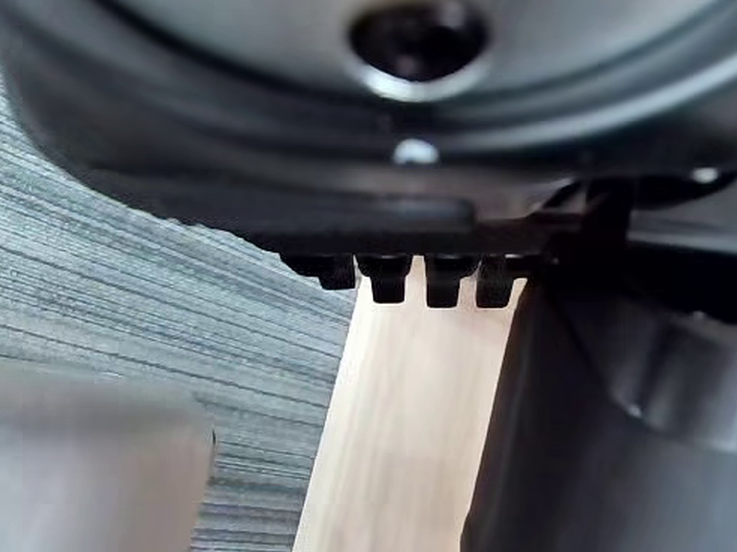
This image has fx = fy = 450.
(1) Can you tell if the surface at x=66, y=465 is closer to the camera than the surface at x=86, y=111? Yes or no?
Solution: no
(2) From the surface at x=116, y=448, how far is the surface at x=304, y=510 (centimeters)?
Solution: 52 cm
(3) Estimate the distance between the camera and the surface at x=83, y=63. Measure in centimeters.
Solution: 5 cm
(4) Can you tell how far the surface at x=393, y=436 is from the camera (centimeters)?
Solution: 54 cm
